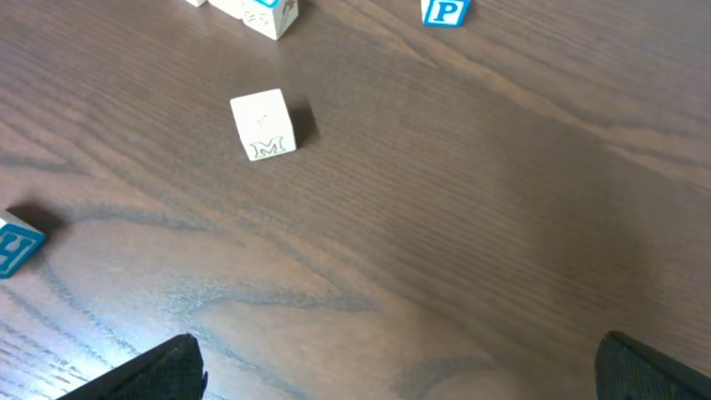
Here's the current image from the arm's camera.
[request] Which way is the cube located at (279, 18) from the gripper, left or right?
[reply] Left.
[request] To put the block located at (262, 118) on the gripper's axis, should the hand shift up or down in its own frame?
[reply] Up.
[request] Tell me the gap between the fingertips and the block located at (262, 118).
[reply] 187 millimeters.
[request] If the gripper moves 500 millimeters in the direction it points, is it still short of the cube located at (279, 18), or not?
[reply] No.
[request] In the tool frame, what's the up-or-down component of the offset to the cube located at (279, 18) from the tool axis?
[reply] Up 81 millimeters.
